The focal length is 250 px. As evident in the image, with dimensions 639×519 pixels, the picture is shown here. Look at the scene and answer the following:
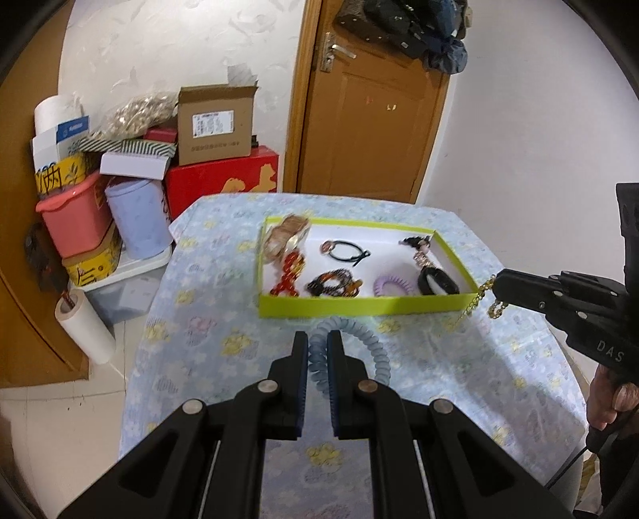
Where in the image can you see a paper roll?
(86, 325)

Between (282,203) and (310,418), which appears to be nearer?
(310,418)

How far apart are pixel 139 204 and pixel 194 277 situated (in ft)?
1.632

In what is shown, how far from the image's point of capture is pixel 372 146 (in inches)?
42.47

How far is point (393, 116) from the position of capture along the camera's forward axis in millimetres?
1002

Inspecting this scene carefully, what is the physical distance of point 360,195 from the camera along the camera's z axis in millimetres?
1263

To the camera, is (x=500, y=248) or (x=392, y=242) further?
(x=500, y=248)

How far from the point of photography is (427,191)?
1483mm

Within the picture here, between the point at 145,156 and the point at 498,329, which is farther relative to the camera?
the point at 145,156

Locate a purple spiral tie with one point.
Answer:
[395, 281]

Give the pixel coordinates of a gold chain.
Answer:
[477,298]

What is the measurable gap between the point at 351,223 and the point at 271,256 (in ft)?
0.479

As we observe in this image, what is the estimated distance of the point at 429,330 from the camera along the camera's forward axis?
0.261 m

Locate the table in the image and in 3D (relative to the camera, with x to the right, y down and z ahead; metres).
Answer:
[240,359], at (-0.070, 0.079, 0.208)

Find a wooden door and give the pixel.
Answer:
(372, 112)

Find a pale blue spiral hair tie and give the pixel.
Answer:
[376,351]

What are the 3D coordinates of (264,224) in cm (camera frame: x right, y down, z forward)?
(-7.1, -6.8, 32.9)

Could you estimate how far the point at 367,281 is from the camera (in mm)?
310

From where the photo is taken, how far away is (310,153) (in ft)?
3.172

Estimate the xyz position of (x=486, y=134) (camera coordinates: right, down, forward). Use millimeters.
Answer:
(941, -773, 951)

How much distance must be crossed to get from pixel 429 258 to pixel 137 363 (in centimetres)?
42.3

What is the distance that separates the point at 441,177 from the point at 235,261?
1507 mm

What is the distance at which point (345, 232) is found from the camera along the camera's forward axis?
0.369 m
